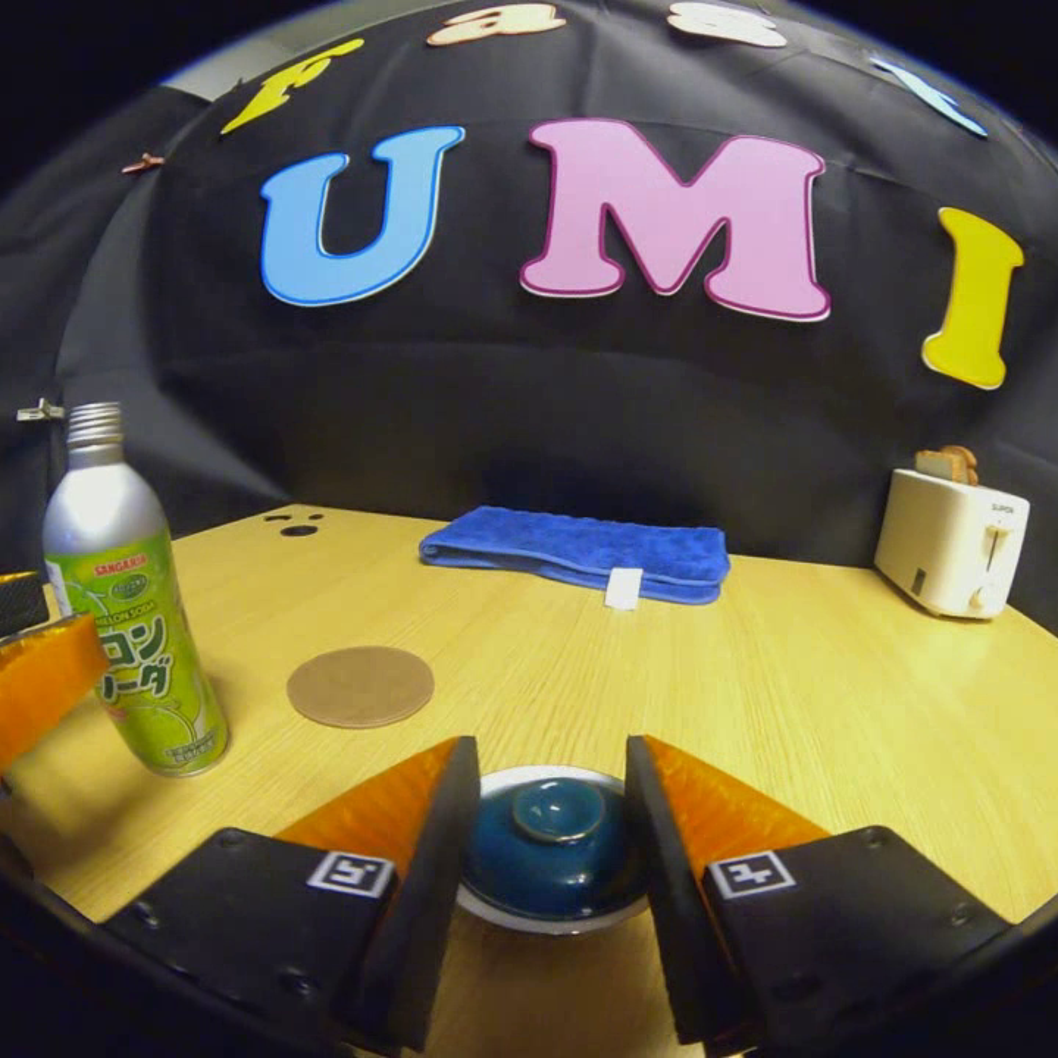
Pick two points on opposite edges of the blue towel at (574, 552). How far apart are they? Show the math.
Actual span: about 37.2 cm
Edge pixels: (425, 538), (730, 568)
Apparent span = sqrt((730 - 425)^2 + (568 - 538)^2) = 306 px
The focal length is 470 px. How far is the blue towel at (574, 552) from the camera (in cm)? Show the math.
Distance from the camera = focal length * actual span / apparent span = 470 * 37.2 / 306 = 57.1 cm
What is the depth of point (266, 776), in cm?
18.1
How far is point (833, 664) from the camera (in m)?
0.339
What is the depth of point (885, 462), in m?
0.534
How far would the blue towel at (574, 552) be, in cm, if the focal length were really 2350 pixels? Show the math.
Distance from the camera = focal length * actual span / apparent span = 2350 * 37.2 / 306 = 285.7 cm
